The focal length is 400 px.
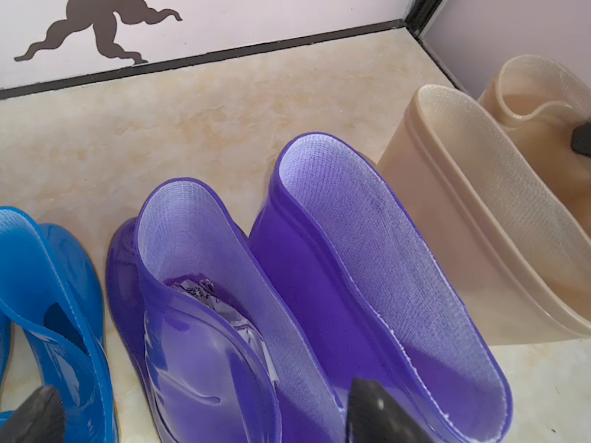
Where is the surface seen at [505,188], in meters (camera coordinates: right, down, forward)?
(0.133, -0.023, 0.303)

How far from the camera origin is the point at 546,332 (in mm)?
293

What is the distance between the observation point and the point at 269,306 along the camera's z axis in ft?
0.657

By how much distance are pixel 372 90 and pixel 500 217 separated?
0.438 metres

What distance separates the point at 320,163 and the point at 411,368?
109mm

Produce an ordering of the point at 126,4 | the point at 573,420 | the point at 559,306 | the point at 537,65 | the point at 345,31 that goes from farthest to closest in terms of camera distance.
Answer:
the point at 345,31 > the point at 573,420 > the point at 126,4 > the point at 537,65 > the point at 559,306

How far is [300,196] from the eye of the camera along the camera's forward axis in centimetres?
25.0

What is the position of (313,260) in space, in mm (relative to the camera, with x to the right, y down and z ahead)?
(8, 19, 229)

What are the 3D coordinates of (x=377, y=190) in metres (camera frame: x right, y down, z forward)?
(0.044, -0.018, 0.249)

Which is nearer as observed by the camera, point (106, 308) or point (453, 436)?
point (453, 436)

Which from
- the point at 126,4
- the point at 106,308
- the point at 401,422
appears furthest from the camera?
the point at 126,4

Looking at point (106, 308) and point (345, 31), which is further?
point (345, 31)

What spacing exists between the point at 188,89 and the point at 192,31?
0.106 meters

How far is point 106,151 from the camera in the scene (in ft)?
1.605

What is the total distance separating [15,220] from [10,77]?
48.0 cm

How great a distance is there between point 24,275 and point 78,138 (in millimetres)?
384

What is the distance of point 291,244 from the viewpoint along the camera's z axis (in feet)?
0.767

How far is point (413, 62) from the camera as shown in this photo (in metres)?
0.756

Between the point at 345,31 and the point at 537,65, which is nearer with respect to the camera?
the point at 537,65

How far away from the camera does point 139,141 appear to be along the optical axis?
514 mm

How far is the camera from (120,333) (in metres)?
0.392

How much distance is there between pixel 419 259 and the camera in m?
0.238

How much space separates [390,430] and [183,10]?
0.623 m
